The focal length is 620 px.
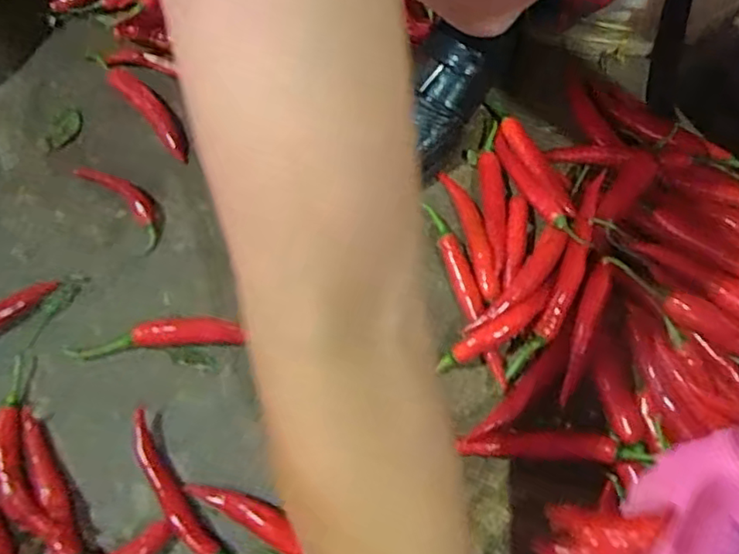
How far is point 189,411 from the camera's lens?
48.9 cm

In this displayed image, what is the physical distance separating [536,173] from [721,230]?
159 mm

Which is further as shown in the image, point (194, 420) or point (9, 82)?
point (9, 82)

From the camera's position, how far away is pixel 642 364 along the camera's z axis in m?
0.430

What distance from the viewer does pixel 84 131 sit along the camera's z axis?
2.009ft

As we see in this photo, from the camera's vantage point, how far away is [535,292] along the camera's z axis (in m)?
0.477

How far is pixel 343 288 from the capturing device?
213mm

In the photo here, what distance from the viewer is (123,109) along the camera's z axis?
0.630 meters

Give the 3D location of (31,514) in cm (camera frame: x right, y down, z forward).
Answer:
(-22.1, 15.7, 44.7)

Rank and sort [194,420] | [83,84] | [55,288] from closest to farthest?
[194,420]
[55,288]
[83,84]

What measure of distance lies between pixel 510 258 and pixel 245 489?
0.263m

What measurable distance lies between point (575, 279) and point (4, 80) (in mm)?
601

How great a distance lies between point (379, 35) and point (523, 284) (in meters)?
0.331

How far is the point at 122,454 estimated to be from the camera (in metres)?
0.486

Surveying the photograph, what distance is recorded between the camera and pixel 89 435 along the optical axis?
0.496m

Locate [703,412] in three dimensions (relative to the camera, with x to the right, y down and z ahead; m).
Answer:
(0.229, 0.092, 0.404)

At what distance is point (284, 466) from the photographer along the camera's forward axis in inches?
8.92

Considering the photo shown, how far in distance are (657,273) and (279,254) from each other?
12.94 inches

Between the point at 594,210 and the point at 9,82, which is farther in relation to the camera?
the point at 9,82

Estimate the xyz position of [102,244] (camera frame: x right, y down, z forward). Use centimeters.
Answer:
(-22.3, -2.9, 55.7)

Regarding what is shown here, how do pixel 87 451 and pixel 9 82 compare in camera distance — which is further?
pixel 9 82

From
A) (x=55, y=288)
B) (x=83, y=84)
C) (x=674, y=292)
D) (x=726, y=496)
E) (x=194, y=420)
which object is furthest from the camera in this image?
(x=83, y=84)

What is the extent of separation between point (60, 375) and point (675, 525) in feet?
1.470
